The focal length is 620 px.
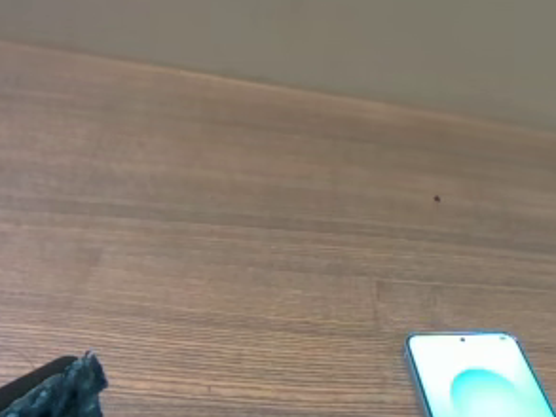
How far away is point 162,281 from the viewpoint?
1.212 ft

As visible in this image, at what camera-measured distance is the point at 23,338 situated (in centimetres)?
32.6

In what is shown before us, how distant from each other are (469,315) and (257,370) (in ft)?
0.448

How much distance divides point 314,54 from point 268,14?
5.7cm

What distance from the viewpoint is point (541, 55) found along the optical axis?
58.2 centimetres

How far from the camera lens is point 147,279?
0.368 m

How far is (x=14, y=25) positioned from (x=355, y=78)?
0.316 metres

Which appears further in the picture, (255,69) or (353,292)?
(255,69)

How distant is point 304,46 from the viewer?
59.4 centimetres

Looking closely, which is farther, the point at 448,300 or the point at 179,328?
the point at 448,300

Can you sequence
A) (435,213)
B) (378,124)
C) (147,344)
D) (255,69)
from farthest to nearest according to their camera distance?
(255,69) → (378,124) → (435,213) → (147,344)

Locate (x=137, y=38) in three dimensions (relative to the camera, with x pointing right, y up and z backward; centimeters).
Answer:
(-12.8, 16.0, -60.2)

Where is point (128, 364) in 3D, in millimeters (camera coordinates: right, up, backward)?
(-70, -75, -318)

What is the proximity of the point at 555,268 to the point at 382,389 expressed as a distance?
0.185 m

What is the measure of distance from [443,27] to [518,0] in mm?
77

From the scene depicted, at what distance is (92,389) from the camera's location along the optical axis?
0.107 m

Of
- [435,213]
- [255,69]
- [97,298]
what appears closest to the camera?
[97,298]

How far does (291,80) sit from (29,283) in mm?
339

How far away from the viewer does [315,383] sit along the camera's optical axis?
0.317 meters

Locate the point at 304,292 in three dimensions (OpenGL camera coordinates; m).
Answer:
(0.017, -0.050, -0.373)

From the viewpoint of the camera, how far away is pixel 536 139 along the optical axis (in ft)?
1.951

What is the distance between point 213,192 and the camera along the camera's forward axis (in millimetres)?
448

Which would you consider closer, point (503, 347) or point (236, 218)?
point (503, 347)
